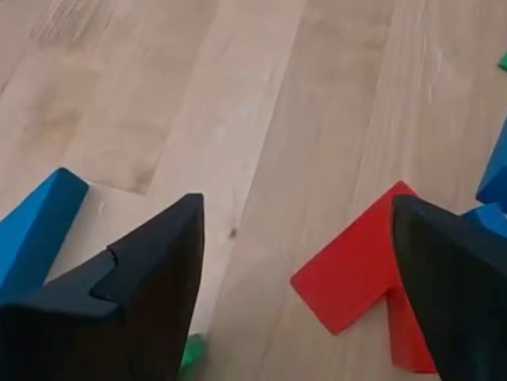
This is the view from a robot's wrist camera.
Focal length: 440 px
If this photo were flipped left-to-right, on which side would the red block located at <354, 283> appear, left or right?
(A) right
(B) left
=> B
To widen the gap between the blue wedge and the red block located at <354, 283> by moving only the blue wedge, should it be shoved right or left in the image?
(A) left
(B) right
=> A
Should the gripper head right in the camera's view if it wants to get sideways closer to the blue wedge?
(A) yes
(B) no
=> B
